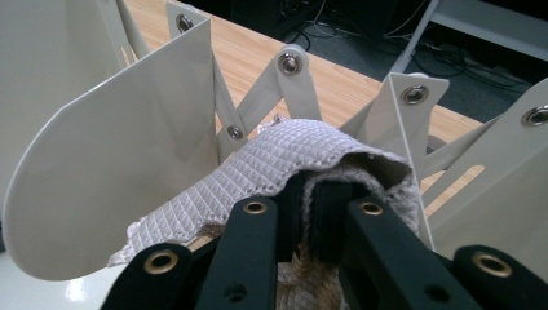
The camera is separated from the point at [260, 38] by 405 millimeters.
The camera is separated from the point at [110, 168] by 105 millimeters.
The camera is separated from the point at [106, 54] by 164 millimeters.
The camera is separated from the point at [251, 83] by 337 millimeters.
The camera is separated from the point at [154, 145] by 120 millimeters.
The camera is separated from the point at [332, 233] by 82 millimeters.
